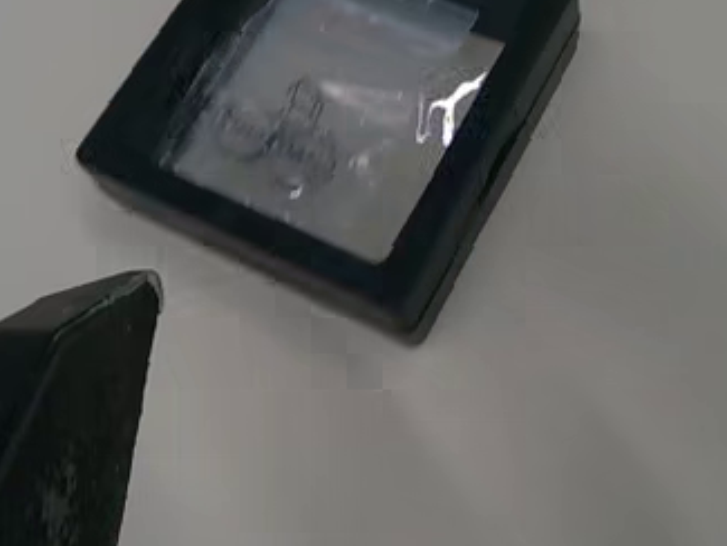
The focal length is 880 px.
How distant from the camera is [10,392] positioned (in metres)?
0.07

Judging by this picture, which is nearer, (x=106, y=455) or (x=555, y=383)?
(x=106, y=455)

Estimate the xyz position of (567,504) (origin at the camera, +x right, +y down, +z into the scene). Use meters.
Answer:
(0.030, 0.034, 0.133)

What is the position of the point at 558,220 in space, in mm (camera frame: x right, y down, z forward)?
(34, -9, 155)

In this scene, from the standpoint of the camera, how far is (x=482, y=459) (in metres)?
0.14

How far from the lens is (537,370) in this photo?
0.15 meters

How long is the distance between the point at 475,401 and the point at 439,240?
27mm

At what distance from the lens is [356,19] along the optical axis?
0.566 ft

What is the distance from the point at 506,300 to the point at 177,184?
0.199ft

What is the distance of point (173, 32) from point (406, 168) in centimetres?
5.3

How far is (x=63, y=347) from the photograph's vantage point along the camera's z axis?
7.4cm

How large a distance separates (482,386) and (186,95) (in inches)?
3.09

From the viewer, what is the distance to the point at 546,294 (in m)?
0.15

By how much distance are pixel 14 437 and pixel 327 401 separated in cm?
9.0

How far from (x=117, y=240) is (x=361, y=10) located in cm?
6.6

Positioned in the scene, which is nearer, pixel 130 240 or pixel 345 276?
pixel 345 276

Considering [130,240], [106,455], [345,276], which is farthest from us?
[130,240]

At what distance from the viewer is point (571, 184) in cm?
15.7

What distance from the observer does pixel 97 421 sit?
0.267 ft

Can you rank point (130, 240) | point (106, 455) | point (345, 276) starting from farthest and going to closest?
1. point (130, 240)
2. point (345, 276)
3. point (106, 455)

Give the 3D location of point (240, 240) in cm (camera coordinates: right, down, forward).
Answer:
(-2.1, -0.6, 15.0)

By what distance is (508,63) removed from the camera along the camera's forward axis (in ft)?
0.49

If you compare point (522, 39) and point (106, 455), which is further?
point (522, 39)
